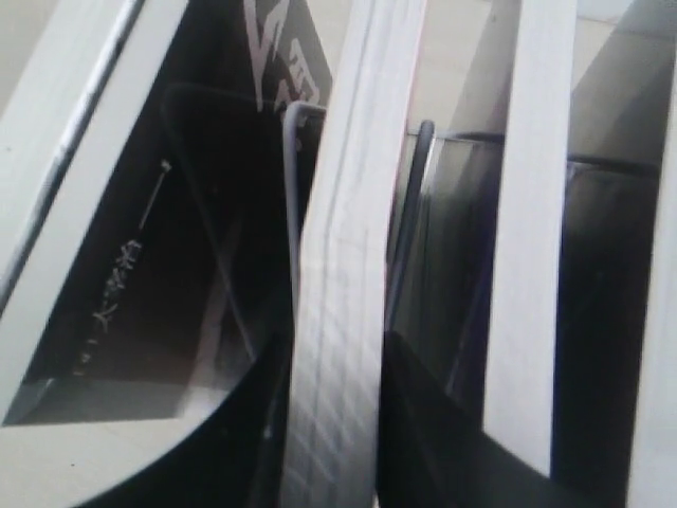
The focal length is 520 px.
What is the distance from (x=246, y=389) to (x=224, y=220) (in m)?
0.086

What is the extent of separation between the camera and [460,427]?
7.2cm

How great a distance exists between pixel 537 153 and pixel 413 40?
3.3 cm

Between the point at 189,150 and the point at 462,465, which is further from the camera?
the point at 189,150

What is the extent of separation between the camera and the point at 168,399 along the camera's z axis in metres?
0.154

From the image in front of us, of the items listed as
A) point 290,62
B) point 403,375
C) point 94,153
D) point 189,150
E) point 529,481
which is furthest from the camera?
point 290,62

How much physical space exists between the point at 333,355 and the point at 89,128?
0.242 ft

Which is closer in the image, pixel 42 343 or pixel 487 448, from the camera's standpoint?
pixel 487 448

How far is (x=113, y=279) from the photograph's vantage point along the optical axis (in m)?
0.118

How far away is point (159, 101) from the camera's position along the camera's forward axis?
12.0cm

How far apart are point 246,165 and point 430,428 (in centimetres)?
11.5

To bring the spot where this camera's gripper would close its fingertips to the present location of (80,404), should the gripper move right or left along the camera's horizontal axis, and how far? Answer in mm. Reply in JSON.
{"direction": "left", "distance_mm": 56}

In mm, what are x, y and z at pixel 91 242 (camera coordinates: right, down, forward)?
(-51, 2, 108)

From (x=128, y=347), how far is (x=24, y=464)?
24.0 centimetres

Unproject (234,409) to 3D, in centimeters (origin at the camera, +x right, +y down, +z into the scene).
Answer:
(-1.5, 2.6, 7.7)

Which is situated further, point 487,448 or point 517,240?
point 517,240

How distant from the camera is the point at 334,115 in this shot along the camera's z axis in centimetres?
9.9

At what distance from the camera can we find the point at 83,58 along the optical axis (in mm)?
121

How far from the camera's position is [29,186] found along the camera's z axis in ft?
0.364

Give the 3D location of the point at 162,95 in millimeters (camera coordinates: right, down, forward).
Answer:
(-40, -32, 121)

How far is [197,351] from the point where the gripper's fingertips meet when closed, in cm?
6.1

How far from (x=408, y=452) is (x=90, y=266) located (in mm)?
75

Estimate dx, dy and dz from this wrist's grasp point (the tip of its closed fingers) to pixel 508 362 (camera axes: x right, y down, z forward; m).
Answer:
(0.030, -0.010, -0.030)

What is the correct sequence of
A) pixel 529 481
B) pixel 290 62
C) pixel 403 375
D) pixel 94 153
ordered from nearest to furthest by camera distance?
pixel 529 481
pixel 403 375
pixel 94 153
pixel 290 62

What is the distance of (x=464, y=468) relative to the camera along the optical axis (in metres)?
0.064

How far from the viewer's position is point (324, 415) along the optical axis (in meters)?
0.083

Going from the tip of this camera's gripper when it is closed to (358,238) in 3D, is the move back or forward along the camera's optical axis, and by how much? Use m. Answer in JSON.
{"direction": "back", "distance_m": 0.028}
